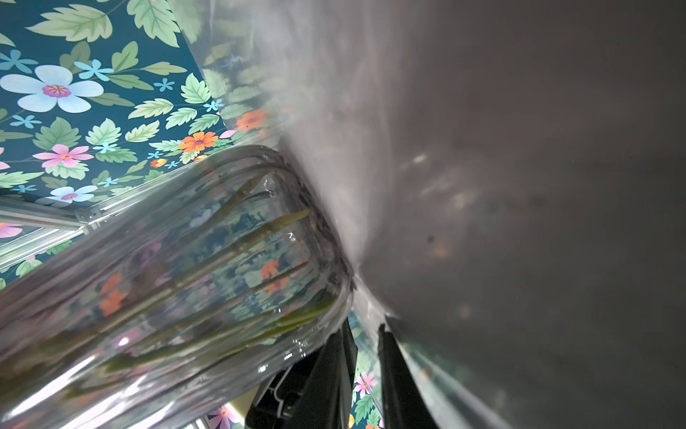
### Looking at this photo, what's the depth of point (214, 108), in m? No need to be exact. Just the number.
0.51

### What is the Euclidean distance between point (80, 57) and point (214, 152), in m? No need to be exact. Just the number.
0.36

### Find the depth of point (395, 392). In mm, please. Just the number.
62

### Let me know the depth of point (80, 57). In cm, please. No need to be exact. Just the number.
31

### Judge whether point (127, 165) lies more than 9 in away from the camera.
Yes.

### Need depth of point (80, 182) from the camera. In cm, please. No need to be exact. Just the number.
49

